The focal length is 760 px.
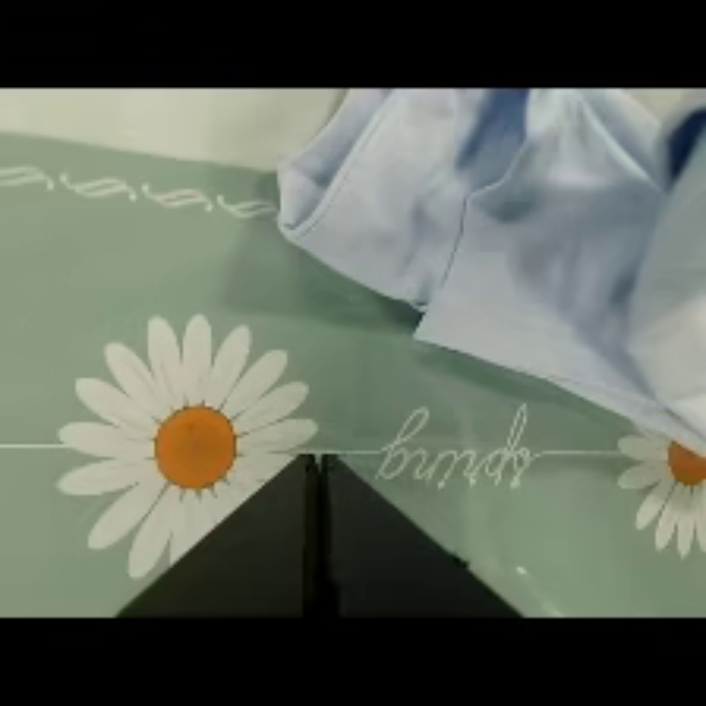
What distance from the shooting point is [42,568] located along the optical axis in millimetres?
315

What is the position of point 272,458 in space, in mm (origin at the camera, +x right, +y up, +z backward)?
(-27, -44, -358)

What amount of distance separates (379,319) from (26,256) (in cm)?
16.8

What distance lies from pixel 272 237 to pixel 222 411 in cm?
8.6

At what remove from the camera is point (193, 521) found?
34.2 centimetres

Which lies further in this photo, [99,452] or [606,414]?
[606,414]

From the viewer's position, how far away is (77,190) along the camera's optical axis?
0.327 m

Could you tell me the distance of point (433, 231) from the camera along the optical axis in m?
0.380

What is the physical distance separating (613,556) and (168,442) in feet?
0.897

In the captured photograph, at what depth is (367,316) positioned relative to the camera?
382 millimetres

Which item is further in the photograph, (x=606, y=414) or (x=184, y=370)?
(x=606, y=414)

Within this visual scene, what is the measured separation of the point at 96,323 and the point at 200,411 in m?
0.060

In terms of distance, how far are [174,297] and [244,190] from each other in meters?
0.062

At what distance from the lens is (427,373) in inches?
15.58

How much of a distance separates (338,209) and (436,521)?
16.8 centimetres

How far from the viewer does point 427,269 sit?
38.0 cm

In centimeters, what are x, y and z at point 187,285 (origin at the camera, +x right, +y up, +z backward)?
(-6.4, 3.6, -34.5)

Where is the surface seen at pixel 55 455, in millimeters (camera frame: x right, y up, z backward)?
(-115, -38, -318)

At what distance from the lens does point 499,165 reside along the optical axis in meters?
0.384

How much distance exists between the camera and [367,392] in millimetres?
381
